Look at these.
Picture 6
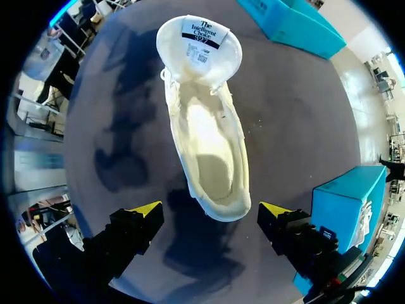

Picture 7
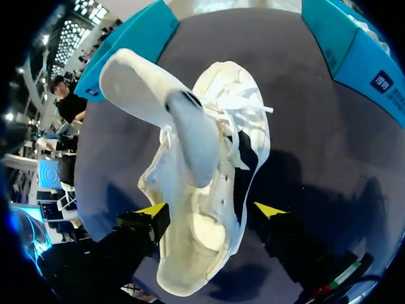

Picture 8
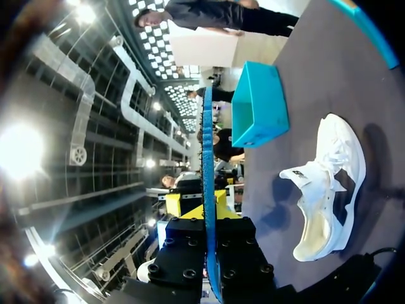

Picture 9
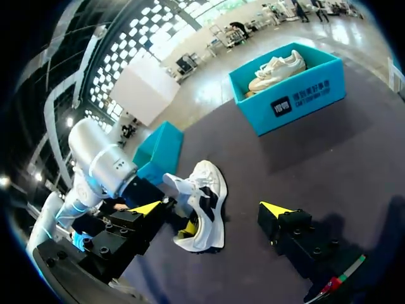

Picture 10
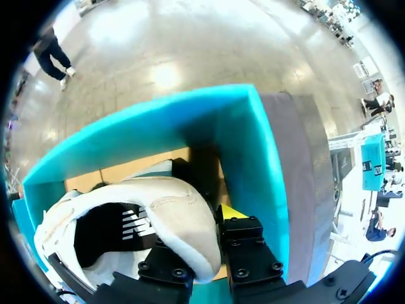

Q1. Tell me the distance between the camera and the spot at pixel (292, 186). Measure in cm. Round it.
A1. 23 cm.

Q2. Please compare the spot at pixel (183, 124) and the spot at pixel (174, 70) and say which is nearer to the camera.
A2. The spot at pixel (183, 124).

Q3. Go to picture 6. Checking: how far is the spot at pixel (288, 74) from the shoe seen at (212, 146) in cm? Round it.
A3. 26 cm.

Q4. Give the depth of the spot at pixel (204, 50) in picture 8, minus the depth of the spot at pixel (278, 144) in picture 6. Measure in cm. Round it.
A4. 398 cm.

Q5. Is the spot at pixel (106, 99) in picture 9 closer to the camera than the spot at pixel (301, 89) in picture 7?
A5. No.

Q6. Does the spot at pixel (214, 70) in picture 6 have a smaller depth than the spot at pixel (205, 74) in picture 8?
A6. Yes.

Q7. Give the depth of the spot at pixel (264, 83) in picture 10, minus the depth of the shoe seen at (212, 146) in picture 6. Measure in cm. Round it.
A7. 96 cm.

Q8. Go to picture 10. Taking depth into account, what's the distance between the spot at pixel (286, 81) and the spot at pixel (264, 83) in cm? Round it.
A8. 39 cm.

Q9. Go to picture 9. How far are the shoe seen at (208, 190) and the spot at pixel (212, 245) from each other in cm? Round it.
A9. 15 cm.

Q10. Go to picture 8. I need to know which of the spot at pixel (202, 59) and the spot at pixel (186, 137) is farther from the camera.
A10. The spot at pixel (186, 137).

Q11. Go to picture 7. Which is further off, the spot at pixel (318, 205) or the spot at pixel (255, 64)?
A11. The spot at pixel (255, 64).

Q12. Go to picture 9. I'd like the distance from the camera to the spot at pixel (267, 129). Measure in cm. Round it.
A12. 39 cm.

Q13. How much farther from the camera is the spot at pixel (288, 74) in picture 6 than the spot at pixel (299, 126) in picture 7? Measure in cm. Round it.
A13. 8 cm.

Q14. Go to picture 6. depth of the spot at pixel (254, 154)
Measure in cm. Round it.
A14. 23 cm.

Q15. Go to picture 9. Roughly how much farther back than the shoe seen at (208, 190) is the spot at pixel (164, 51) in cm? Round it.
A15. 448 cm.

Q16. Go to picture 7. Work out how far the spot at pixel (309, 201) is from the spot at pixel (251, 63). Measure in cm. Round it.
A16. 25 cm.

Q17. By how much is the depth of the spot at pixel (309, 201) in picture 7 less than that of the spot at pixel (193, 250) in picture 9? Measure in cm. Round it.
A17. 10 cm.

